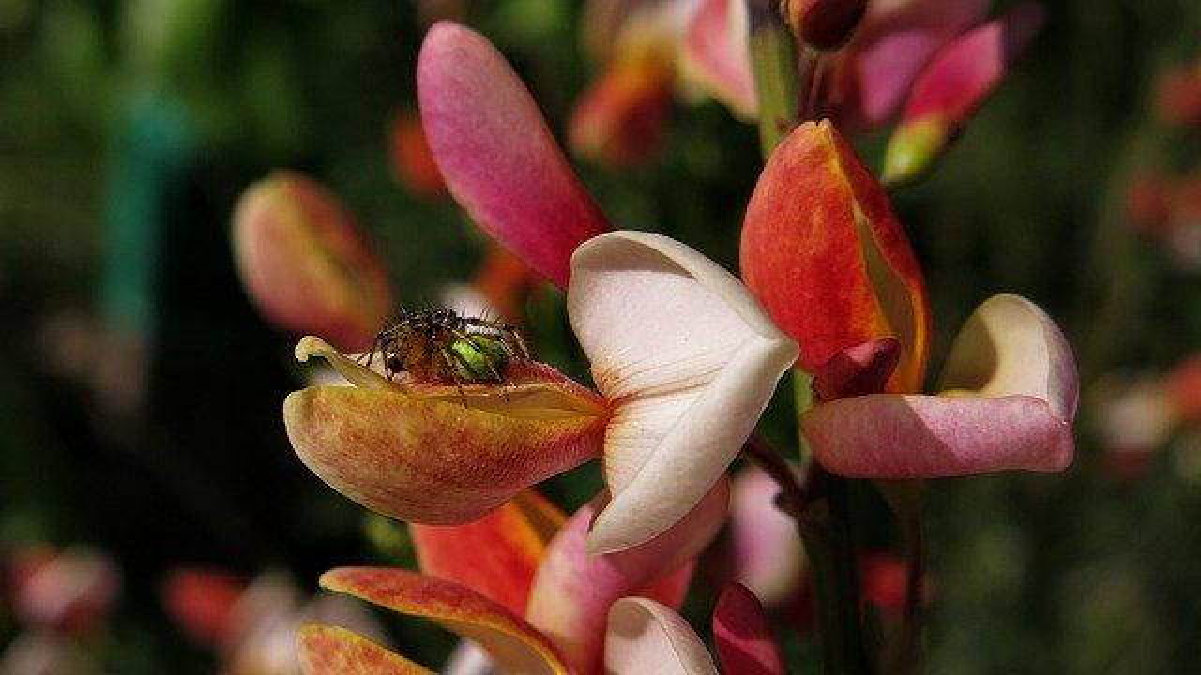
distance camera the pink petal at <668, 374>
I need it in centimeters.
13.5 centimetres
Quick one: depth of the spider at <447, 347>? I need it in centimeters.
14.4 centimetres
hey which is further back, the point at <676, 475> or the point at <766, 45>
the point at <766, 45>
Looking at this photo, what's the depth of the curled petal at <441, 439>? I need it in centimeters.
13.5 centimetres
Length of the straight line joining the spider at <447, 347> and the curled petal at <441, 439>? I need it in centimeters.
1.0 centimetres
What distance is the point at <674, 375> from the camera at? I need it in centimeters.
13.5 centimetres
